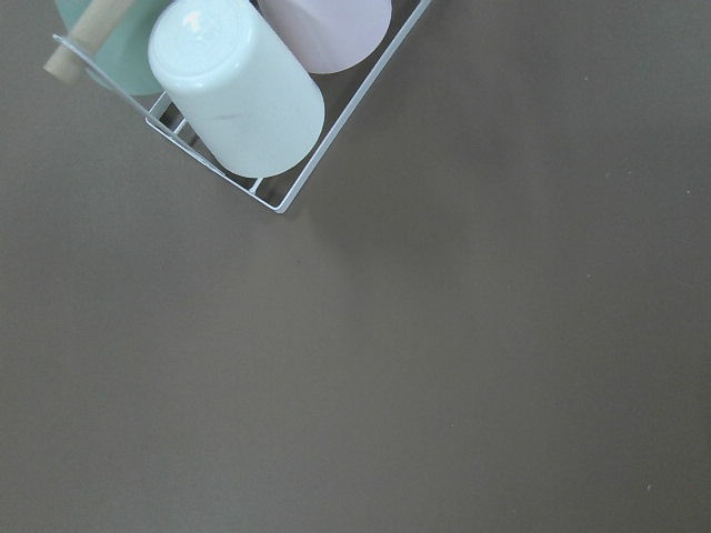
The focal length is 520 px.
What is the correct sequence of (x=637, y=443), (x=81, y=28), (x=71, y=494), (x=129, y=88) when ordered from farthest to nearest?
1. (x=71, y=494)
2. (x=637, y=443)
3. (x=129, y=88)
4. (x=81, y=28)

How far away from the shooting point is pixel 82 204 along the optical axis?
1.330 ft

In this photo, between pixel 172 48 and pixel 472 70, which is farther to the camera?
pixel 472 70

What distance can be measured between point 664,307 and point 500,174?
0.470 feet

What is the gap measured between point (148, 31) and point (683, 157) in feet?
1.164

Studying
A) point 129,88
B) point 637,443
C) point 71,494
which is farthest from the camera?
point 71,494

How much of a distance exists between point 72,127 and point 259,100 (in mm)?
244

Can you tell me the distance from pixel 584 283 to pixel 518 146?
4.28 inches

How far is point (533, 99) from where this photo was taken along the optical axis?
1.234 feet

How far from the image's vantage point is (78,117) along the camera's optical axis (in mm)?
414

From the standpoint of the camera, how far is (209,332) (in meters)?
0.383

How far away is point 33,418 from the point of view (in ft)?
1.280

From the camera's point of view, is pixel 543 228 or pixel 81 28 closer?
pixel 81 28

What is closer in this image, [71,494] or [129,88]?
[129,88]

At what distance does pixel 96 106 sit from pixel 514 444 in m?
0.408

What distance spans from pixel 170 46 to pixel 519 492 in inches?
13.30

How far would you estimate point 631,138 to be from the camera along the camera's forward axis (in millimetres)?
366

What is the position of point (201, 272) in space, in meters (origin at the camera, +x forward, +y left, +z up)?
(0.389, 0.116, -0.002)

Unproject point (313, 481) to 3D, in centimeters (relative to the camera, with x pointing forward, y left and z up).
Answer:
(36.3, 3.0, -14.9)

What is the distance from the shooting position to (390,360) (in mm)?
367

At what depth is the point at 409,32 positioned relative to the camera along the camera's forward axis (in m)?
0.392

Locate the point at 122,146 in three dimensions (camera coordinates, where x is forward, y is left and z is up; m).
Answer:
(0.407, 0.184, 0.098)

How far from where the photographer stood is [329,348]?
37.2 cm
